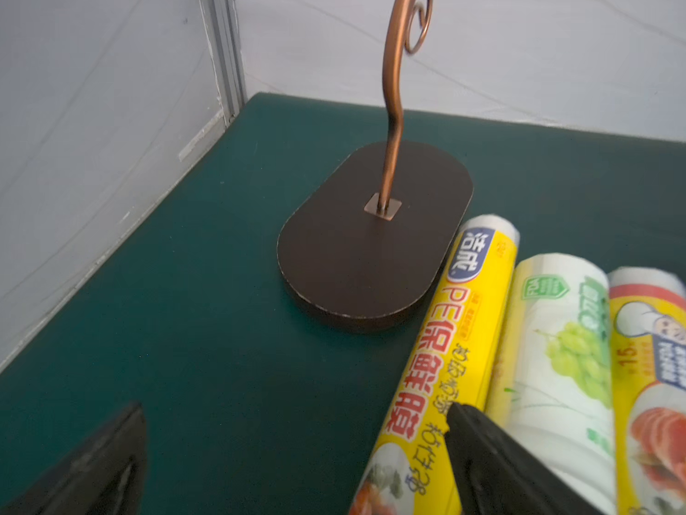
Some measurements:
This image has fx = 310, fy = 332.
[request] What's the z-distance of point x=256, y=283 from the camera?
[reply] 0.237 meters, roughly.
[request] What's the z-distance of point x=135, y=27 from the camera?
[reply] 0.279 meters, roughly.
[request] What's the z-distance of point x=374, y=386 from the camera?
[reply] 0.195 meters, roughly.
